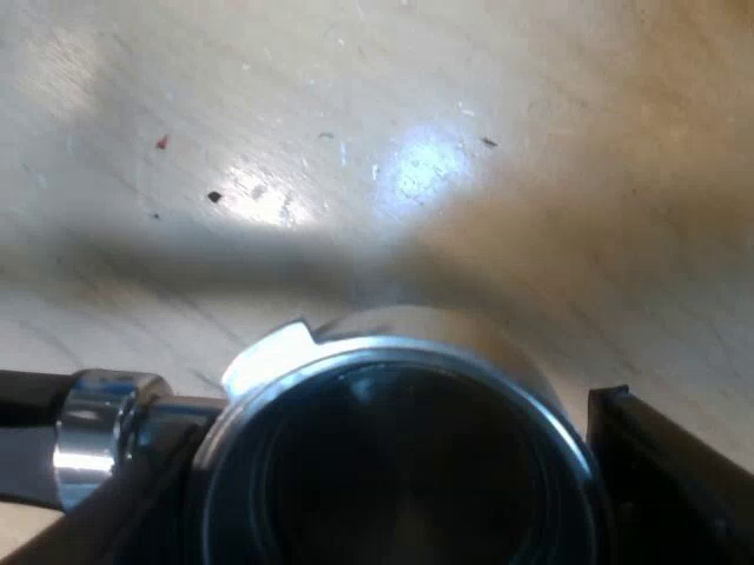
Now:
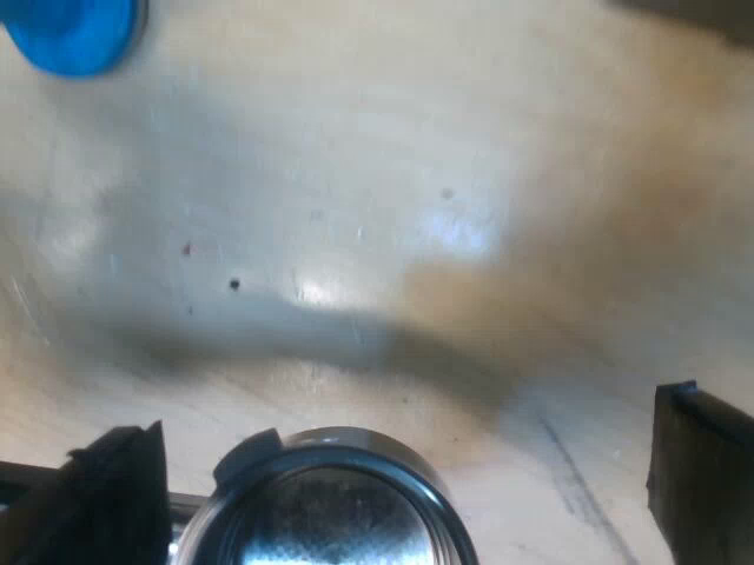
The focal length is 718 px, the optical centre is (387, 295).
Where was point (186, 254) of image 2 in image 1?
[160, 149]
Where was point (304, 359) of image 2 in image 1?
[284, 297]
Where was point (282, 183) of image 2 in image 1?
[292, 86]
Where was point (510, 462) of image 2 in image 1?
hidden
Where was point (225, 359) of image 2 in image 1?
[191, 280]
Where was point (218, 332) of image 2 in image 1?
[187, 248]
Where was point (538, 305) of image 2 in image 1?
[565, 287]
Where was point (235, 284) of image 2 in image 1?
[215, 196]
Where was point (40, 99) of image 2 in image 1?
out of view
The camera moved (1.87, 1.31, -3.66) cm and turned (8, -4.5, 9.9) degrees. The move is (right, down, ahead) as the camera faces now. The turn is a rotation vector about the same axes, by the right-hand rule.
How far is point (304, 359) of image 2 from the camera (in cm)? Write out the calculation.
Same point in image 1: (284, 297)
Lens distortion: small
Without the rotation = (284, 297) rotated by (-8, 4.5, -9.9) degrees = (351, 410)
Disparity in y = 410 - 359 = 51 px
Pixels from centre = 410 - 295 = 115 px
Depth = (focal length · move down - pixels from centre · move ahead) / disparity = (718 · 1.31 - 115 · (-3.66)) / 51 = (940.58 - (-420.9)) / 51 = 1361.48 / 51 = 26.7 cm
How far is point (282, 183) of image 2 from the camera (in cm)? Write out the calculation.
Same point in image 1: (292, 86)
Lens distortion: small
Without the rotation = (292, 86) rotated by (-8, 4.5, -9.9) degrees = (326, 206)
Disparity in x = 326 - 282 = 44 px
Pixels from centre = 326 - 387 = -61 px
Depth = (focal length · move right - pixels from centre · move ahead) / disparity = (718 · 1.87 - (-61) · (-3.66)) / 44 = (1342.66 - 223.26) / 44 = 1119.4 / 44 = 25.4 cm
